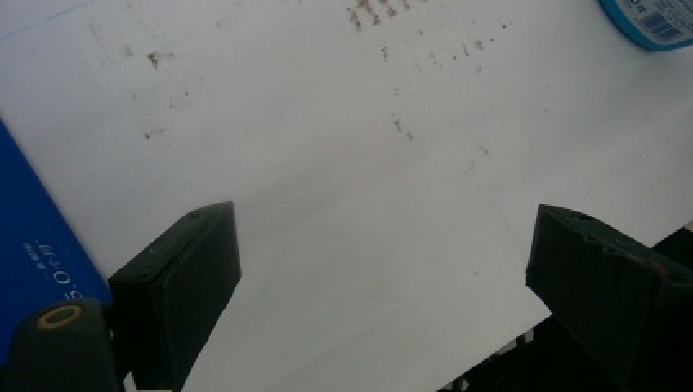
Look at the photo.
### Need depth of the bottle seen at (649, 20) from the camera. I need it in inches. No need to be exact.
9 in

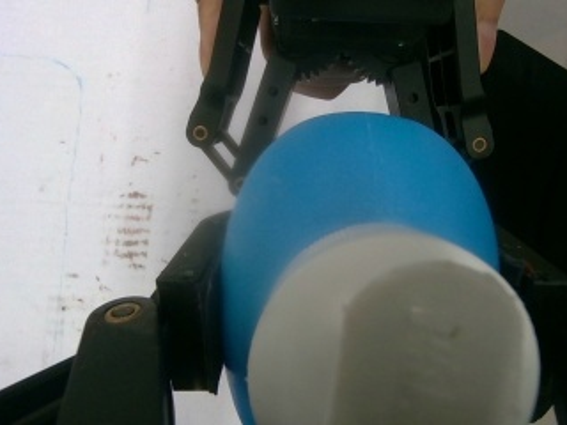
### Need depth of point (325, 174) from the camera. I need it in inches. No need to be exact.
3 in

